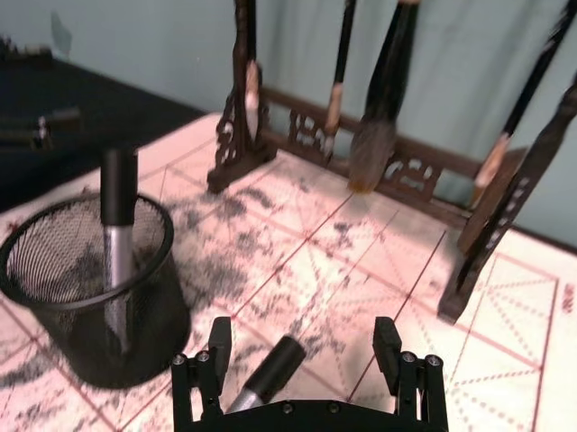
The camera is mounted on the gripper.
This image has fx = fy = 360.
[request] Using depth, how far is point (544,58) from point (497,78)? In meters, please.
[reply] 0.146 meters
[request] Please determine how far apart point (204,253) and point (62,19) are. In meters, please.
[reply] 0.568 meters
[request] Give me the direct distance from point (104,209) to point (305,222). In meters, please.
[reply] 0.190 meters
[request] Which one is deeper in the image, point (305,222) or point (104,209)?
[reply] point (305,222)
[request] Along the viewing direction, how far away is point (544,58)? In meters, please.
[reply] 0.185 meters
